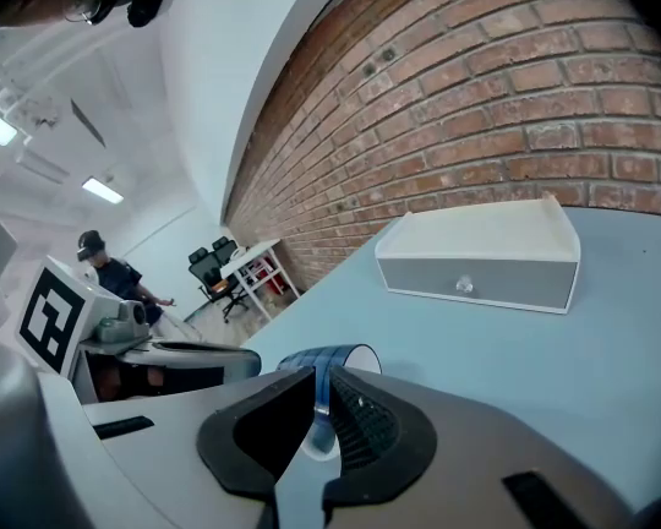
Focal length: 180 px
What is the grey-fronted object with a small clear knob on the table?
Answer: It is a white box with a grey drawer front.
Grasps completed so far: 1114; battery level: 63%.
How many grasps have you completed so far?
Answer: I have completed 1114 grasps so far.
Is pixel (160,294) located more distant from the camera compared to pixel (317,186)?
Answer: yep
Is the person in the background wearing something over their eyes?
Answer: Yes, a dark headset.
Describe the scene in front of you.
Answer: Your gripper is over a pale blue table, with a blue plaid object by its jaws and a white box with a grey front further back. A brick wall runs behind the table. In the background on the left, a person in a headset is in a white room with office chairs and a white table.
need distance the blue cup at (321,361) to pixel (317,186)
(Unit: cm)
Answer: As the crow flies, the blue cup at (321,361) to pixel (317,186) is 80.5 cm.
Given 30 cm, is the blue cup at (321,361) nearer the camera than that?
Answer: yep
